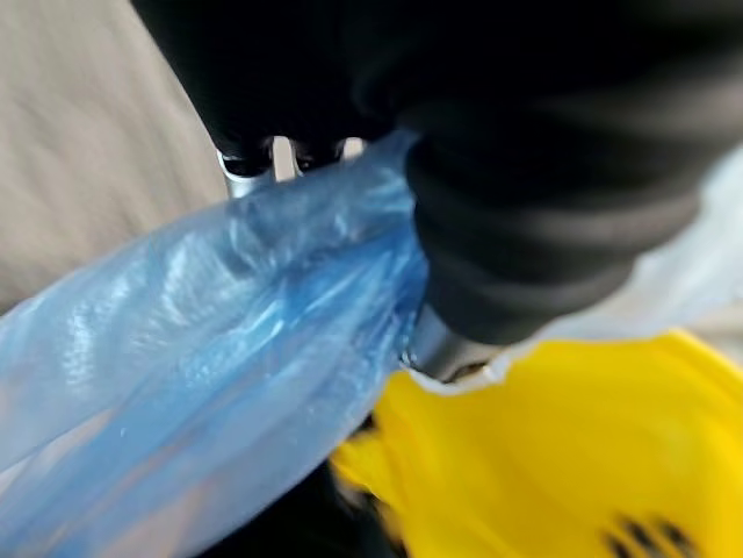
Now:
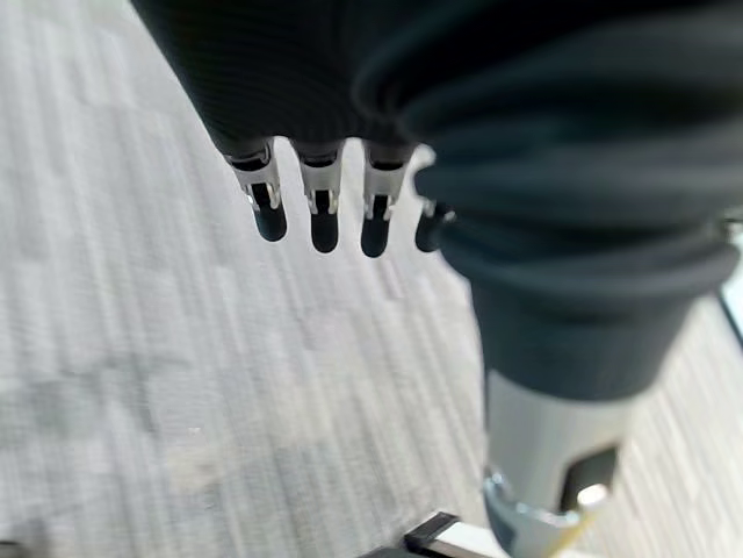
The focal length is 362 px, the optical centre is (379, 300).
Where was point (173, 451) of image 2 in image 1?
out of view
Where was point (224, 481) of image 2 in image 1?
out of view
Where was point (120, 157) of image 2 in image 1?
out of view
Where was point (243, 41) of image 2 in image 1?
on the gripper
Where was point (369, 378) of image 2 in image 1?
[153, 197]
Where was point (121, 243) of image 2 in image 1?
out of view
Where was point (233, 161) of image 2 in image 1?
on the gripper
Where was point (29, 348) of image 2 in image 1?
out of view
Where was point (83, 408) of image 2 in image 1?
out of view
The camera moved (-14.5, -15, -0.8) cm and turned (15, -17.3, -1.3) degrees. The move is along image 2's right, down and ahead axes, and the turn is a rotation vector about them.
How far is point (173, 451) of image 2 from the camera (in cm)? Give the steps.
Same point in image 1: out of view, so can't triangulate
Depth by eye ≈ 49.4 cm
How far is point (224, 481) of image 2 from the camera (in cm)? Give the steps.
Same point in image 1: out of view, so can't triangulate
Depth by eye ≈ 51.6 cm
